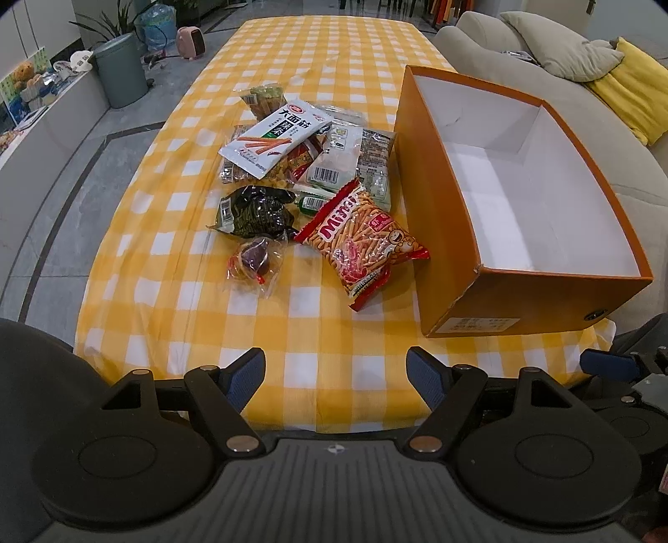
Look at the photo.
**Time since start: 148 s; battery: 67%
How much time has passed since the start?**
148 s

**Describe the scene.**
A table with a yellow and white checked cloth holds a pile of packaged snacks and an open orange box with a white inside. A pale sofa with cushions is on the right, and a plant and a bin stand on the grey tiled floor at the left. Black gripper parts fill the bottom of the view.

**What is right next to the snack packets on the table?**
A large open cardboard box is to the right of the snack packets.

**What's the camera depth reading for the point at (191, 42)? In centimetres, please. Roughly is fine.**
137 centimeters

**What's the depth to the red Mimi stick-snack bag at (363, 238)? In centimetres, please. Roughly is fine.**
26 centimeters

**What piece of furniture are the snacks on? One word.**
Table

